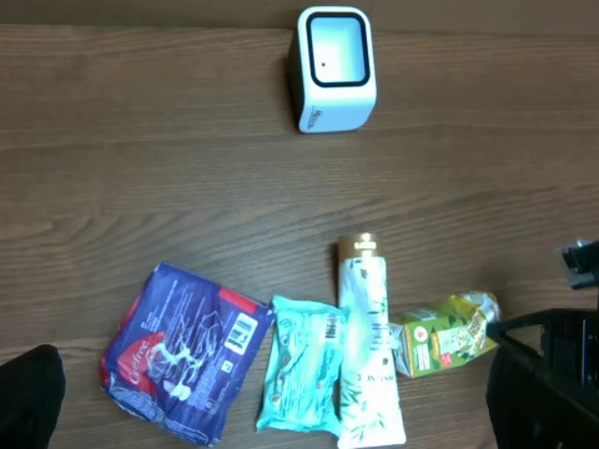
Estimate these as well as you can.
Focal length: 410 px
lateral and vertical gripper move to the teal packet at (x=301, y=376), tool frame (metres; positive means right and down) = (+0.03, +0.23)
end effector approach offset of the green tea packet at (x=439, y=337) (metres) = 0.24
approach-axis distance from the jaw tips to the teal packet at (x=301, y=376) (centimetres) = 22
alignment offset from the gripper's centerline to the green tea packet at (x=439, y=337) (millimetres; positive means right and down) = (+171, +206)
